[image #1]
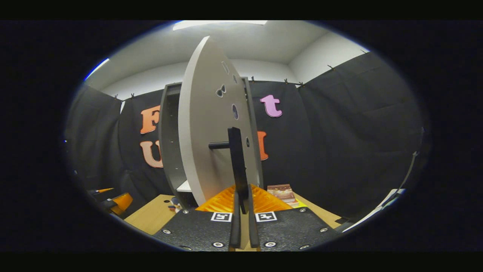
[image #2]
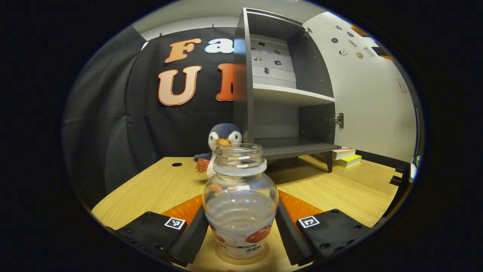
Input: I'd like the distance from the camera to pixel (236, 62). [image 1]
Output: ~1695 millimeters
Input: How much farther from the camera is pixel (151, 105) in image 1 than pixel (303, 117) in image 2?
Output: 299 millimeters
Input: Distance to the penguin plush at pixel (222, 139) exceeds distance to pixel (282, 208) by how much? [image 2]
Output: ~234 millimeters
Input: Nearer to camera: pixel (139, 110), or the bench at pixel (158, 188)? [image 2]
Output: the bench at pixel (158, 188)
